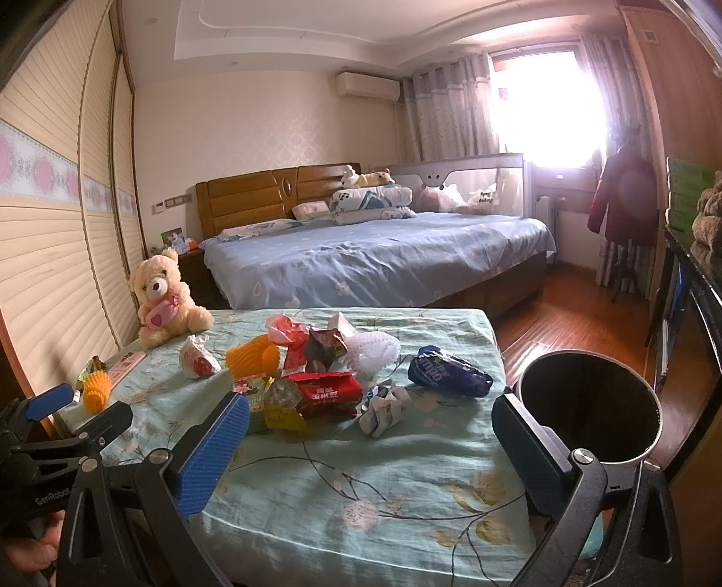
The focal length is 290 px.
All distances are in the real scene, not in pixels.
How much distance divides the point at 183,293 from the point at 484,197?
6.803ft

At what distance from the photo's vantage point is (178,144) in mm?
2073

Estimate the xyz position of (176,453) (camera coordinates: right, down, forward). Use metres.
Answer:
(-0.056, 0.047, 0.064)

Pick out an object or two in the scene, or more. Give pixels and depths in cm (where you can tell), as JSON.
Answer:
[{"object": "blue bag", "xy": [448, 372], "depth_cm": 32.7}, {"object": "white-rimmed bin", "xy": [592, 412], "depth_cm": 29.0}, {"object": "red packet", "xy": [332, 393], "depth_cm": 30.2}, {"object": "crumpled paper ball", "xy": [382, 409], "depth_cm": 27.7}, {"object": "dark shelf", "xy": [702, 294]}]

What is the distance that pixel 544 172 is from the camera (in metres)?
2.121

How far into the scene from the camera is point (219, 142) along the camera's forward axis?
2290 millimetres

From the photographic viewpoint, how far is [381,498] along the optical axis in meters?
0.212

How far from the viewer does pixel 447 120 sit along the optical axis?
2.729 meters

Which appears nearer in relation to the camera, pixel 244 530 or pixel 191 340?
pixel 244 530

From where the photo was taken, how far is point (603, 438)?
0.263m

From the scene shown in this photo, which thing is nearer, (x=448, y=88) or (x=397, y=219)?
(x=397, y=219)

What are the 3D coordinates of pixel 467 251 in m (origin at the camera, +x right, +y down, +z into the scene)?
(0.430, -0.176, 1.124)

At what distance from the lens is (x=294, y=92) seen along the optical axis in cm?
254.6

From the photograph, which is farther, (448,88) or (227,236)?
(448,88)

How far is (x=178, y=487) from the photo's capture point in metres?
0.055

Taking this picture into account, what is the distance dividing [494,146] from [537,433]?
9.930 feet

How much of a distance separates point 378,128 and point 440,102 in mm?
838

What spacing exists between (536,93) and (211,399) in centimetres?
328.9
